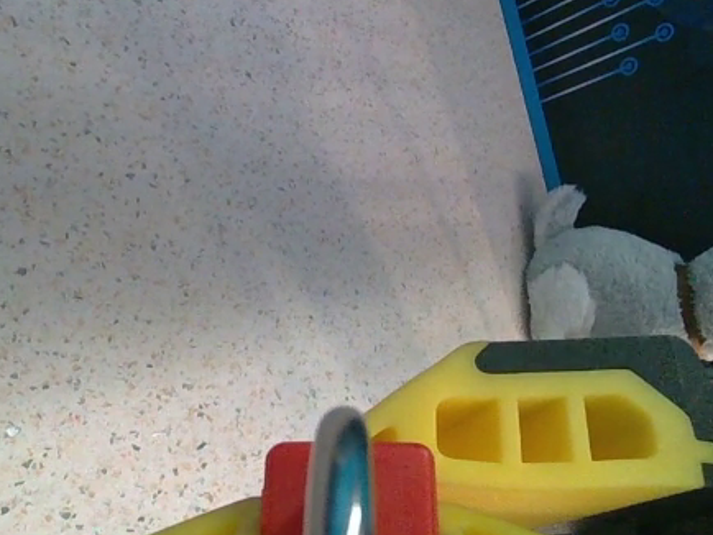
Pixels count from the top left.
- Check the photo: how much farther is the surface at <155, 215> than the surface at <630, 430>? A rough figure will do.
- Subtracting the depth of the surface at <630, 430> from that of the surface at <155, 215> gives 199mm.
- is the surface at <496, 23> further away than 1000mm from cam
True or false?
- False.
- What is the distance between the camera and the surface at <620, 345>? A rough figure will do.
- The distance between the camera and the surface at <620, 345> comes out to 109mm.
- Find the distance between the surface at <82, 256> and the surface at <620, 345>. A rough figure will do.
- The surface at <620, 345> lies at a distance from the surface at <82, 256> of about 231mm.
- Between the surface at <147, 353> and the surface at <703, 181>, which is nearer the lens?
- Looking at the surface at <703, 181> and the surface at <147, 353>, the camera sits closer to the surface at <147, 353>.
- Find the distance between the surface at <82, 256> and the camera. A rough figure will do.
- Measured from the camera, the surface at <82, 256> is 272mm away.
